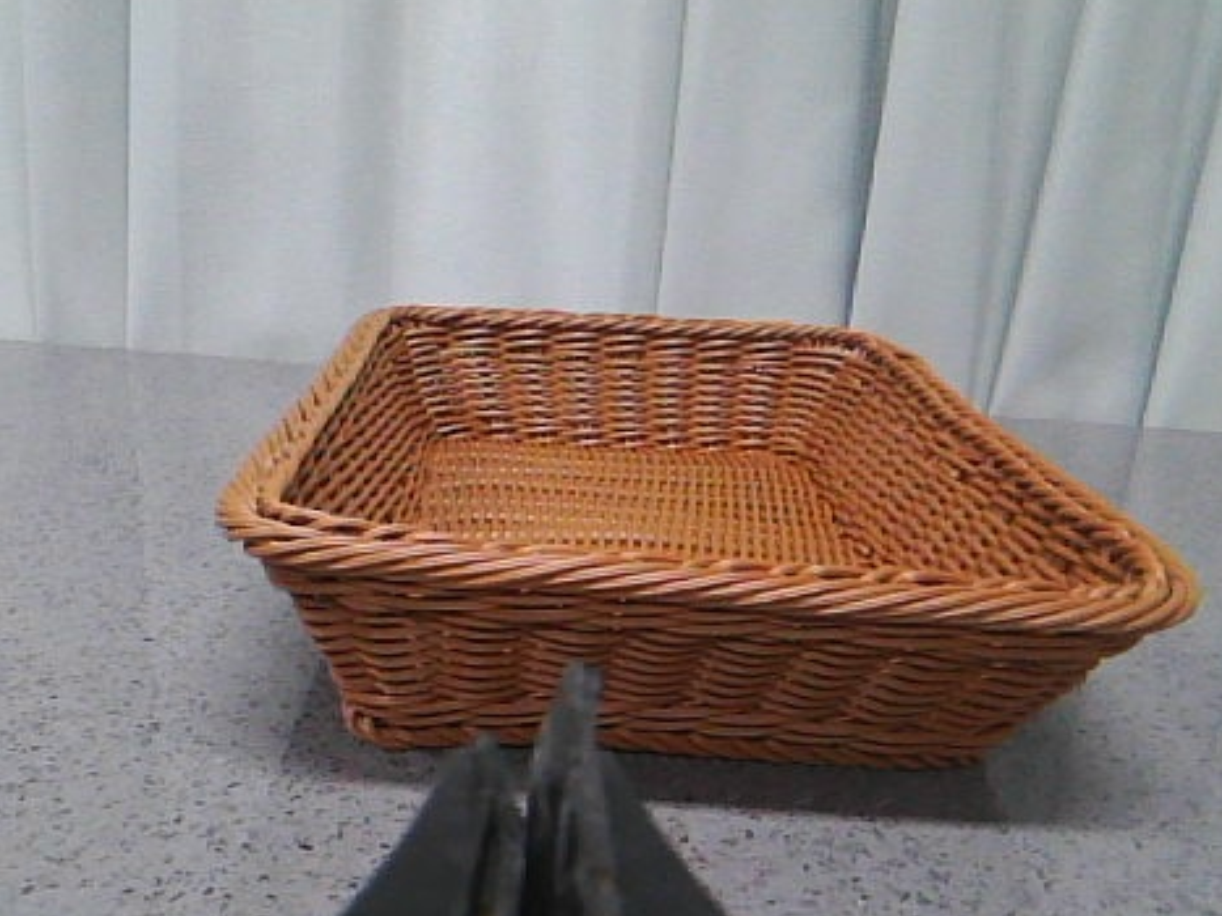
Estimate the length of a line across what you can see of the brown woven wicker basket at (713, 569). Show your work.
True span ≈ 24.1 cm
Opposite edges: (218, 520), (1175, 555)
Span in pixels = √((1175 - 218)² + (555 - 520)²) = 958 px
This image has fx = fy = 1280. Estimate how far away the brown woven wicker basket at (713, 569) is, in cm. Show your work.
Distance = focal length × true span / span in pixels = 1280 × 24.1 / 958 = 32.2 cm
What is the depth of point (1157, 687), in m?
0.417
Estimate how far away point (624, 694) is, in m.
0.323
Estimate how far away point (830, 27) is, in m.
0.714
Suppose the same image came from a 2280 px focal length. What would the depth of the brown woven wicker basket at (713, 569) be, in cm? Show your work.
Distance = focal length × true span / span in pixels = 2280 × 24.1 / 958 = 57.4 cm
